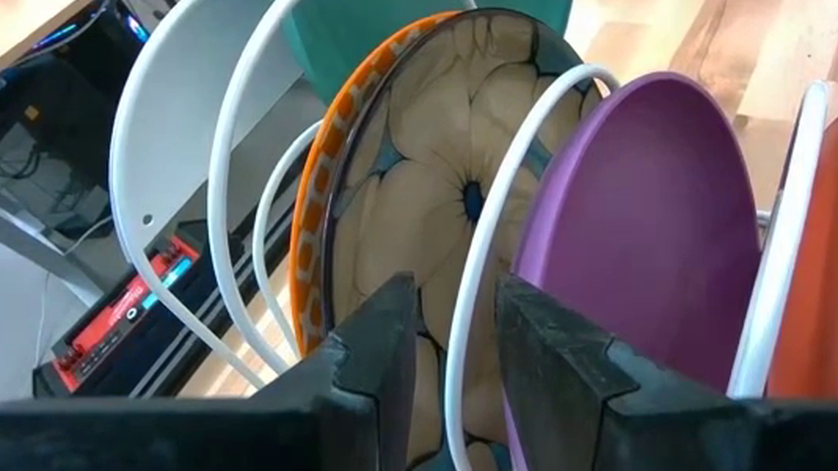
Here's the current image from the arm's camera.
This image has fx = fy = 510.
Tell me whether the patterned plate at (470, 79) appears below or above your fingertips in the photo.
Above.
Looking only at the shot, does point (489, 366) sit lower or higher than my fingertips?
Lower.
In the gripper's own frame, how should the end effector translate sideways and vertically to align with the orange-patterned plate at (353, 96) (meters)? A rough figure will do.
0.03 meters to the left / 0.03 meters up.
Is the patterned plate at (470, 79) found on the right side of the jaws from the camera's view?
Yes.
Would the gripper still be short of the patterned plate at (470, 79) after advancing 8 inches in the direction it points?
No.
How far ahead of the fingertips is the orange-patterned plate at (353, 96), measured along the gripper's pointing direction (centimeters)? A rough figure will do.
Approx. 8 centimeters.
